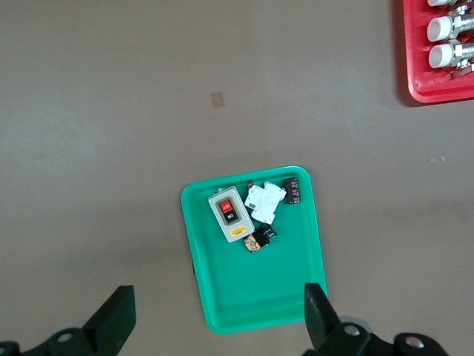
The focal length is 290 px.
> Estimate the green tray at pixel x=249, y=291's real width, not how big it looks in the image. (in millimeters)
I'd put it at 264 mm.
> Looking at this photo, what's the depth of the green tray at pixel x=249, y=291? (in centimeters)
Roughly 62.8 cm.
